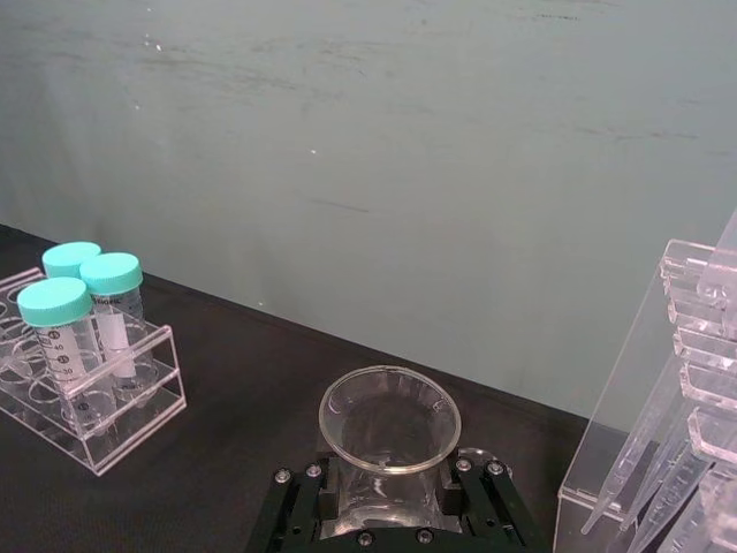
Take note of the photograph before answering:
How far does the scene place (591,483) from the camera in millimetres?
287

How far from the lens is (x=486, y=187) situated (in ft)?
2.216

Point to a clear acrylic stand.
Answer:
[679,427]

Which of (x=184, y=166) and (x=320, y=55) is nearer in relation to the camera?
(x=320, y=55)

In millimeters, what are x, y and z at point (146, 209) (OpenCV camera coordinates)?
(-498, -156, 1023)

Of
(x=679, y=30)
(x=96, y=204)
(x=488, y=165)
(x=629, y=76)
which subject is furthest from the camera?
(x=96, y=204)

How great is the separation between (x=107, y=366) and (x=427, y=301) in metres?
0.608

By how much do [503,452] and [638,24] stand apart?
1.621 ft

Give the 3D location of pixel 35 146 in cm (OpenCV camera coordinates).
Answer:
(-80.0, -31.6, 108.4)

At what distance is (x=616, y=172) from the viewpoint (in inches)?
23.12

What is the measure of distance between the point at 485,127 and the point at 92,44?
76.9 cm

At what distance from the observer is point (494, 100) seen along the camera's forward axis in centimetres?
61.2

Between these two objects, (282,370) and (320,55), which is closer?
(282,370)

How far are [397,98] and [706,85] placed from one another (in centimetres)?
37.7

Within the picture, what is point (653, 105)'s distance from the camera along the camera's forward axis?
535mm

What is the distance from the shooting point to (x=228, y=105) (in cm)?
80.1

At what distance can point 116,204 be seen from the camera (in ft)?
3.480

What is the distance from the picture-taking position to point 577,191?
2.037 ft
